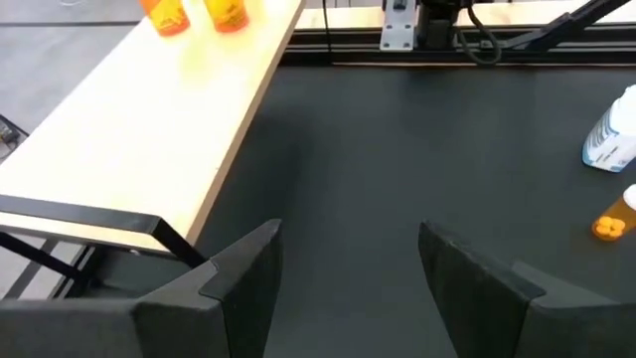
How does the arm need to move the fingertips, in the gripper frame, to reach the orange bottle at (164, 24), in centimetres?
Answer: It's 18.0 centimetres left, 9.8 centimetres up and 28.6 centimetres forward.
